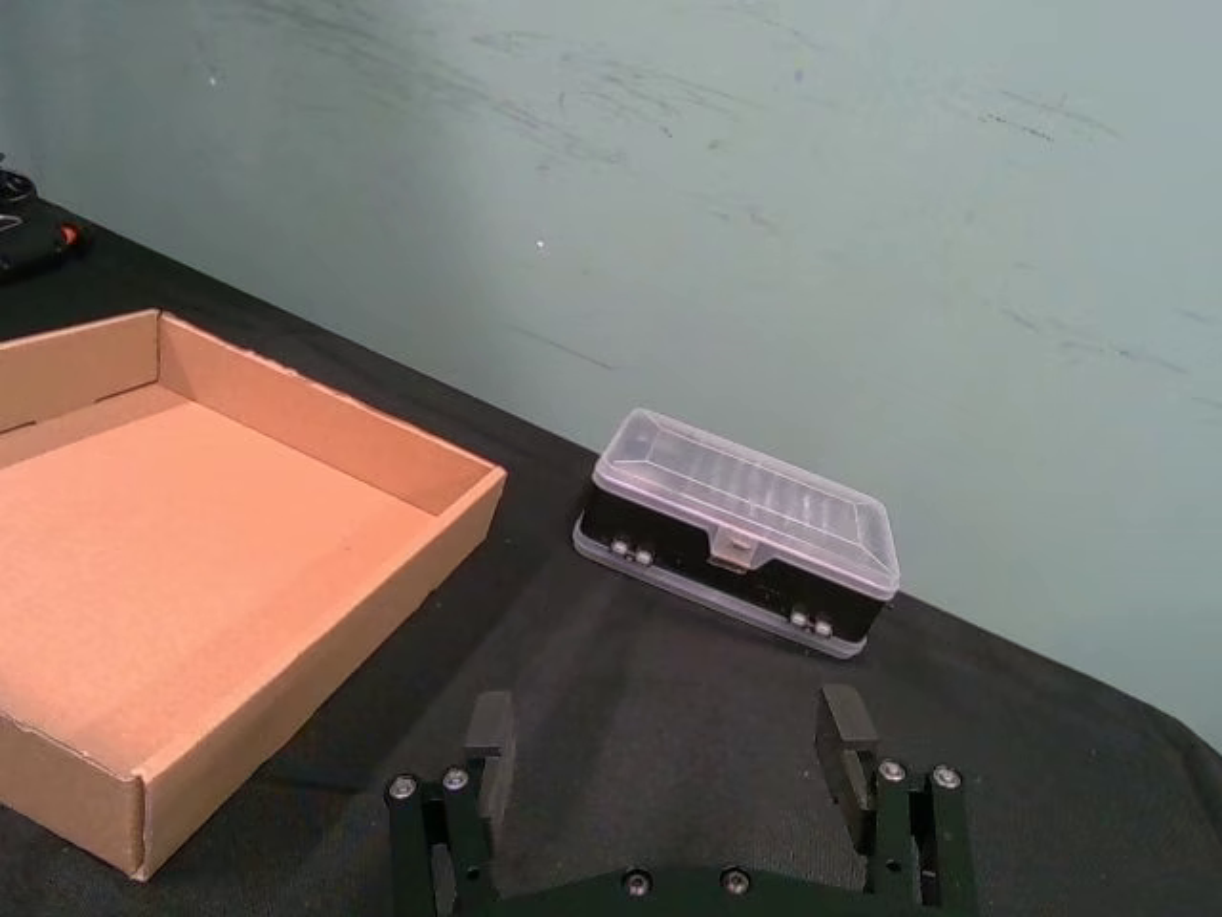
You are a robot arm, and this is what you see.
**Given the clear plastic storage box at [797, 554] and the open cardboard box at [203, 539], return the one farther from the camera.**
The clear plastic storage box.

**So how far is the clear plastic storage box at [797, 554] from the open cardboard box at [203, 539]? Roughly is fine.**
257 millimetres.

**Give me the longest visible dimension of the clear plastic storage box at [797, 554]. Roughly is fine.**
151 millimetres.

